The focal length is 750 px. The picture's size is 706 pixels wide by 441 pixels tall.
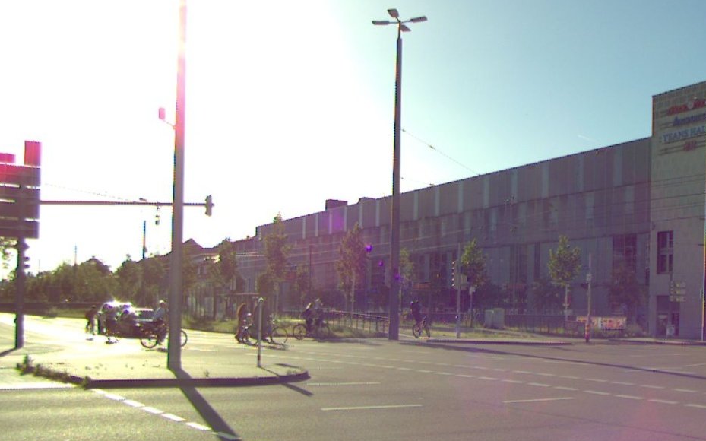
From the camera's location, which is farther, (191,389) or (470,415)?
(191,389)

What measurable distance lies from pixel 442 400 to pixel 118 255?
7707 centimetres

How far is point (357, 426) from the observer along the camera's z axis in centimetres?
830

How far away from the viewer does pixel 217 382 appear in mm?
11666

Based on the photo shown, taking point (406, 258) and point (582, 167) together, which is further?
point (582, 167)

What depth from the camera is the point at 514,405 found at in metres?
10.1

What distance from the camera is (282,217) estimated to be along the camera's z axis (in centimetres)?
4826

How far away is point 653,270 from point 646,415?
59692mm

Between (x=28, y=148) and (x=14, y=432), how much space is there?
79.8 feet

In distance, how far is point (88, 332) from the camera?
3587 centimetres

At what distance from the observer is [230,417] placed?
876 cm

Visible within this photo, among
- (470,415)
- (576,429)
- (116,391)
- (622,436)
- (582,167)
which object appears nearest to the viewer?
(622,436)

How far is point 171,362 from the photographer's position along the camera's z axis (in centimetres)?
1369

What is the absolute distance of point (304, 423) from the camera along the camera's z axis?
8.38m

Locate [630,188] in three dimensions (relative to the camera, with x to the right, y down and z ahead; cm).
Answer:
(2586, -289, 6811)

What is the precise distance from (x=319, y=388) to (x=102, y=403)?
11.2ft

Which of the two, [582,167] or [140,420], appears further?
[582,167]

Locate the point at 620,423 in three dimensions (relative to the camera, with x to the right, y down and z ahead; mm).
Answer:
(3213, 2334, 8550)

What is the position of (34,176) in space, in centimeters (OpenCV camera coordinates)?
(-1187, -150, 2989)

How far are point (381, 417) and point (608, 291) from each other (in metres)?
58.3

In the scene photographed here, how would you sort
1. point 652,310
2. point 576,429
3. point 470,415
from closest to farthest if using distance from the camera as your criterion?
point 576,429 < point 470,415 < point 652,310

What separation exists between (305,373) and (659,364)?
8708 mm

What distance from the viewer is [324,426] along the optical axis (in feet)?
27.6
